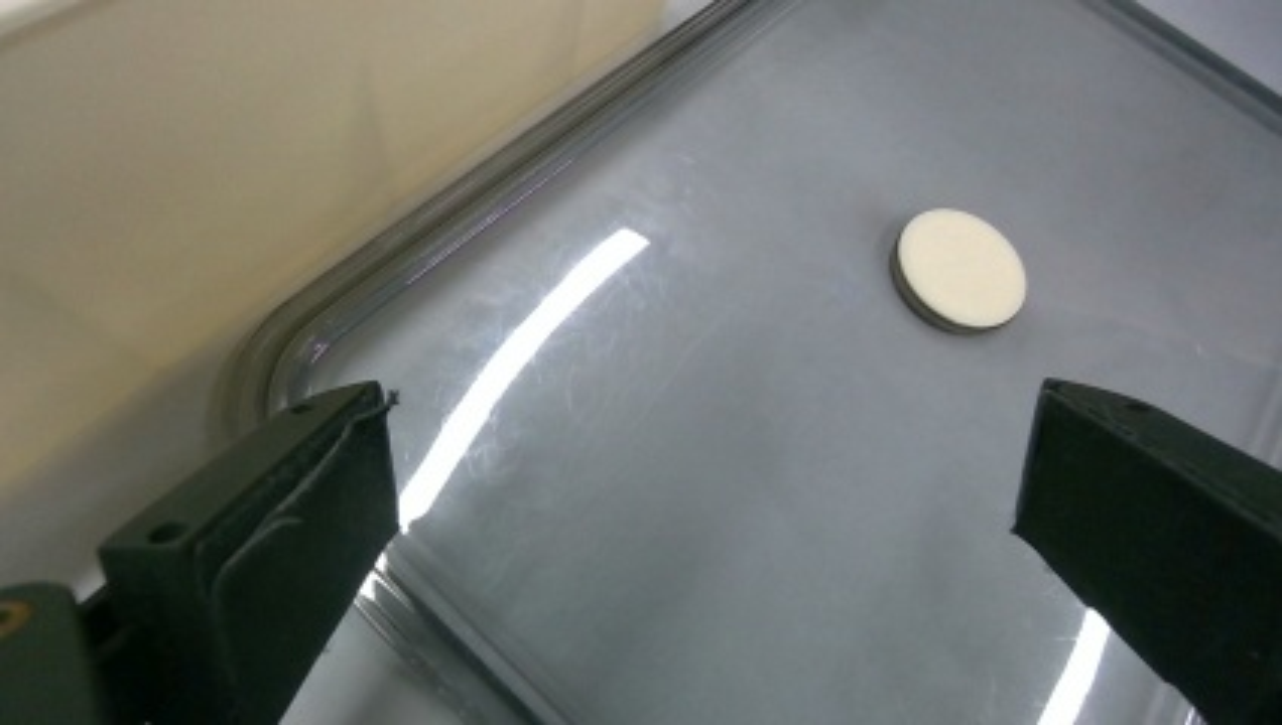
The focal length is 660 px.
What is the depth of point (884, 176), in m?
0.183
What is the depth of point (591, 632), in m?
0.125
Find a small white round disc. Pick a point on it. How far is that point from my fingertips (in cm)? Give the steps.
Where the fingertips would meet: at (697, 406), depth: about 11.4 cm
Small white round disc: at (959, 267), depth: about 17.0 cm
Ahead = object depth - fingertip depth = 17.0 - 11.4 = 5.6 cm
Right of the fingertips: about 7.3 cm
Down from the fingertips: about -3.2 cm
Distance = sqrt(ahead^2 + right^2 + down^2) = sqrt(5.6^2 + 7.3^2 + (-3.2)^2) = 9.7 cm
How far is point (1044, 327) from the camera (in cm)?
17.3
